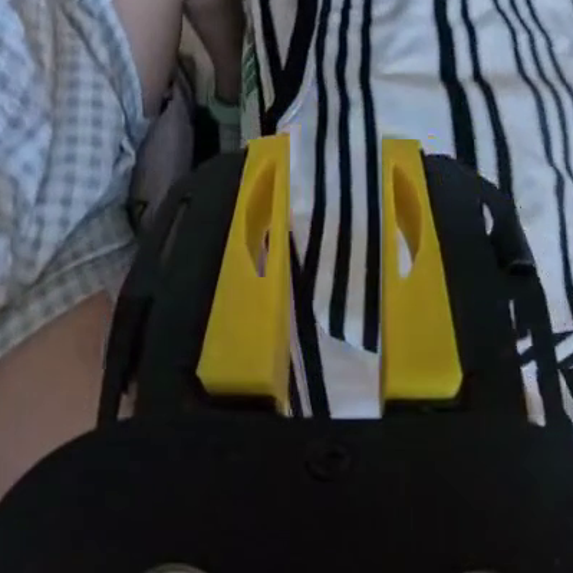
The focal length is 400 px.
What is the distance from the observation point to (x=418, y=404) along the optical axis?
0.066m

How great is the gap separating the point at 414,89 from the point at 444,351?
23.4cm

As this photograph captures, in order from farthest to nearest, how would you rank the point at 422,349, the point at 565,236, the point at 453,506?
the point at 565,236, the point at 422,349, the point at 453,506

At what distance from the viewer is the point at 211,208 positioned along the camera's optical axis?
3.68 inches

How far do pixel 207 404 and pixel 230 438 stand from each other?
0.041 feet

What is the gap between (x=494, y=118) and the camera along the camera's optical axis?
0.758 ft

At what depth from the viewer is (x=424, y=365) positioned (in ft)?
0.221

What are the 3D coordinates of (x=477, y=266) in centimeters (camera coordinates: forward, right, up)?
(7.7, 3.9, 0.2)

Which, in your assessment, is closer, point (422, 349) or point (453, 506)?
point (453, 506)

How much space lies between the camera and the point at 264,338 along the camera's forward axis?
0.243ft

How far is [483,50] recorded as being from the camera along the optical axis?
0.771 ft

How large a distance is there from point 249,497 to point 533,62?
1.065ft

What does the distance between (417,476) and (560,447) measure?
0.022 m

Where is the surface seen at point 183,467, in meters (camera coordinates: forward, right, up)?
(0.056, -0.015, -0.026)

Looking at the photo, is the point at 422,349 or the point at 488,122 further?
the point at 488,122

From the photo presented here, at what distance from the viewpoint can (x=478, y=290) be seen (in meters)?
0.074

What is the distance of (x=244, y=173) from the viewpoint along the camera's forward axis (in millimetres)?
99

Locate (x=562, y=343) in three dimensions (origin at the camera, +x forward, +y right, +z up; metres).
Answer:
(0.215, 0.164, -0.046)

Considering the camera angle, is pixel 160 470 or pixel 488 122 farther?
pixel 488 122

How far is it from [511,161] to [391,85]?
100 millimetres

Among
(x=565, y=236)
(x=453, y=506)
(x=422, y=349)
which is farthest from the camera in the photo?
(x=565, y=236)

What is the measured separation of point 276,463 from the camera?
0.182 ft
